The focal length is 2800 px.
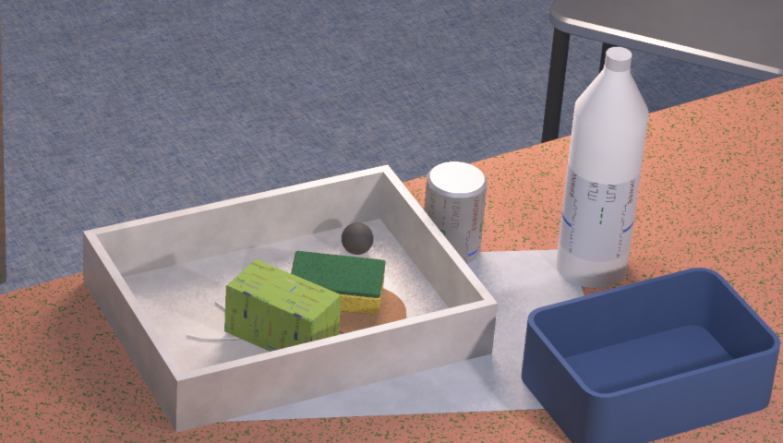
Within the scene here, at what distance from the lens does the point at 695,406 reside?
10.463 feet

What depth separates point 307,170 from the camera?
503.0 cm

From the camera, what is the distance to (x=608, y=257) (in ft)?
11.130

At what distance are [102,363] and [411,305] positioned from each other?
38.3 cm

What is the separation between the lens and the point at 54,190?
493.1 centimetres

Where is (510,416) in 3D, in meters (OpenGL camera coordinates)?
(0.136, -0.224, -3.210)

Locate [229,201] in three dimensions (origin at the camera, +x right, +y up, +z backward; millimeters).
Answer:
(-196, 24, -3388)

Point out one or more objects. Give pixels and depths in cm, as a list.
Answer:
- bin (649, 359): 330.6 cm
- ball (357, 238): 341.1 cm

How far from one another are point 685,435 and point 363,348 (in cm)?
38.2

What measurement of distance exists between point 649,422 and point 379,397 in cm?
31.2

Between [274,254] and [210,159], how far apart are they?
5.342 ft

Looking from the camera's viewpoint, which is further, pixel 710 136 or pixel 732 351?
pixel 710 136

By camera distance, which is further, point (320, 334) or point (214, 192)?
point (214, 192)

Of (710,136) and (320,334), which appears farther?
(710,136)

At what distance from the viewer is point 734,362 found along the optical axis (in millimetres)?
3179

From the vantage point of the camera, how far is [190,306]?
10.935 ft

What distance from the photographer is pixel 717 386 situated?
318.7 cm

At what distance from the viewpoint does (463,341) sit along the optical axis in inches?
128.71
